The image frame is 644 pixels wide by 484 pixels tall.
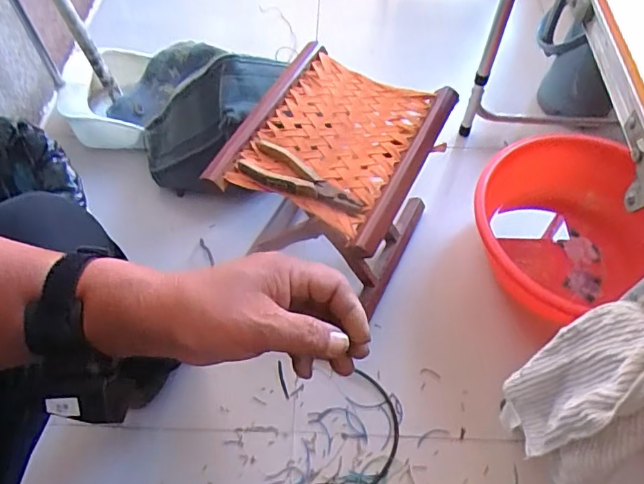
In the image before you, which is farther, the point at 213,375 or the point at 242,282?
the point at 213,375

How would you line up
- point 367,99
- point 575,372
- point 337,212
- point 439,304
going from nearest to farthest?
point 575,372 → point 337,212 → point 367,99 → point 439,304

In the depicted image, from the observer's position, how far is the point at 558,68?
106.4cm

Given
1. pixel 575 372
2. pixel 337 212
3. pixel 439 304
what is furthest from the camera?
pixel 439 304

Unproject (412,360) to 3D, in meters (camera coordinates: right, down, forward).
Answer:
(0.151, 0.197, 0.859)

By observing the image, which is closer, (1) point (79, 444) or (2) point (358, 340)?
(2) point (358, 340)

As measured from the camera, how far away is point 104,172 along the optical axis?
110.6cm

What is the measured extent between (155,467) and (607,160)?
0.916m

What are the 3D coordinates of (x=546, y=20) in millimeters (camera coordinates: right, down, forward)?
(437, -430, 1003)

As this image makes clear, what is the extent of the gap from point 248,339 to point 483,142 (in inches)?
36.37

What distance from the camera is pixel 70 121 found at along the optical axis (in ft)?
3.436

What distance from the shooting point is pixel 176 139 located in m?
0.963

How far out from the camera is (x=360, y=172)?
2.287ft

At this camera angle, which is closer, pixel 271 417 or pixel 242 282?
pixel 242 282

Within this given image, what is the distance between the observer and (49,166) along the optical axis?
2.474 feet

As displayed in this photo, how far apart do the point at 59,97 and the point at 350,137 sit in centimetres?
67.7

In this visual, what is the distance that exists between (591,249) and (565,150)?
19.0 cm

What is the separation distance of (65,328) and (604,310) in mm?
440

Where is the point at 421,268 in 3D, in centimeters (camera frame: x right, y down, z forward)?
(18.5, 4.9, 95.7)

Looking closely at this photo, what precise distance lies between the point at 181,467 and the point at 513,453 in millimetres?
496

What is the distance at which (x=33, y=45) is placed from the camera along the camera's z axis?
103.2cm

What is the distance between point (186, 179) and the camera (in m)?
1.003

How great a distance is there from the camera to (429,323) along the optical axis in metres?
0.898
